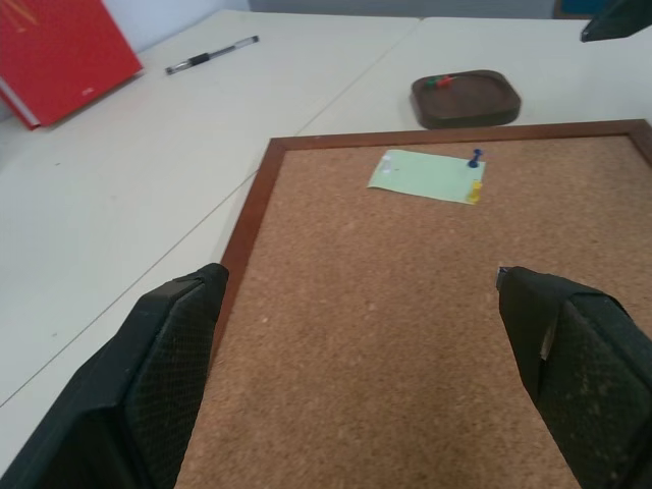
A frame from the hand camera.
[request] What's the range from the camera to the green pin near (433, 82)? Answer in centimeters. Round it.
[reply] 38
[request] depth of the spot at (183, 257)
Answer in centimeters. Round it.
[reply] 28
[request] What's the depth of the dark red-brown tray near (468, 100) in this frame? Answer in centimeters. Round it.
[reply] 36
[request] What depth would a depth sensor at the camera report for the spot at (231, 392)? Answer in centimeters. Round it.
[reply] 19
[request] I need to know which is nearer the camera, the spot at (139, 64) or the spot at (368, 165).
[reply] spot at (368, 165)
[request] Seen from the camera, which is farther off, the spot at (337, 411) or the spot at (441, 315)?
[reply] spot at (441, 315)
